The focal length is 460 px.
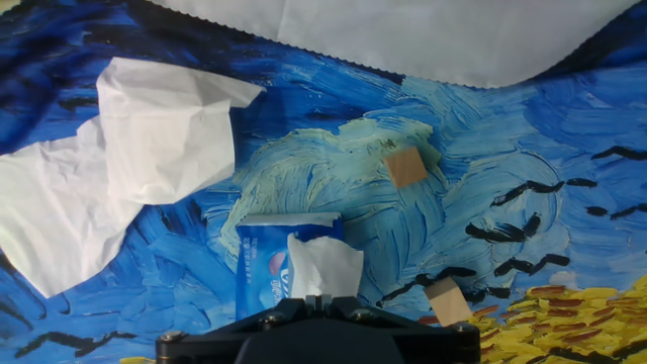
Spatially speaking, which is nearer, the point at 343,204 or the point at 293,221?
the point at 293,221

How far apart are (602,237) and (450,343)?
394 mm

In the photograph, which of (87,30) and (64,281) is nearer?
(87,30)

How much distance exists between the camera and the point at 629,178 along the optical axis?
1.409 feet

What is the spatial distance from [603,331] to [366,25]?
367 millimetres

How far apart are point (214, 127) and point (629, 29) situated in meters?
0.37

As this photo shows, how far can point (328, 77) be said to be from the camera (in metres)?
0.42

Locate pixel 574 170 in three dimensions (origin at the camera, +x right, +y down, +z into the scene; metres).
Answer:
(0.231, -0.007, 0.428)

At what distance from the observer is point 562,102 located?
0.42 meters

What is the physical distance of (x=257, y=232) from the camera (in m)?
0.39

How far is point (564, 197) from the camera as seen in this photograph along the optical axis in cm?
43.1

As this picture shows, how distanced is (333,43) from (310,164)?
0.11m

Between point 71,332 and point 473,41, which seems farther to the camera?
point 71,332

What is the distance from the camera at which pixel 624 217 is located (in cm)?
43.3

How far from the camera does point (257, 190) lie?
0.43 meters

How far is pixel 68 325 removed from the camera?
1.443 ft

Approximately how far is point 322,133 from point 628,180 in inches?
11.39

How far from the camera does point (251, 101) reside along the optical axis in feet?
1.37

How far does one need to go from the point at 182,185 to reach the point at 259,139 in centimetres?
8.8

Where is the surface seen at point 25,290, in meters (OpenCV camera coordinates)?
(-0.286, 0.108, 0.436)

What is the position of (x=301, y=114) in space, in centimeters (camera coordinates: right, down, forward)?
(-2.3, -5.8, 42.0)
